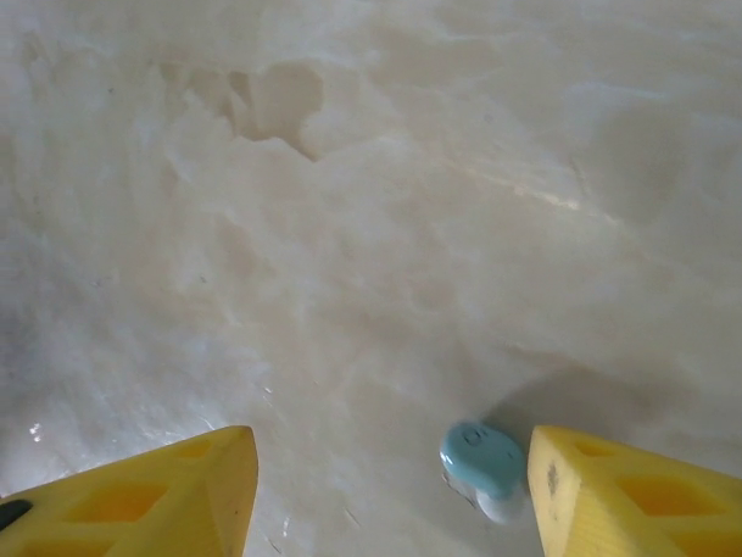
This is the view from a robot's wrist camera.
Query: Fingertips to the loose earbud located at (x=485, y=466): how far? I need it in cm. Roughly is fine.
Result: ~4 cm
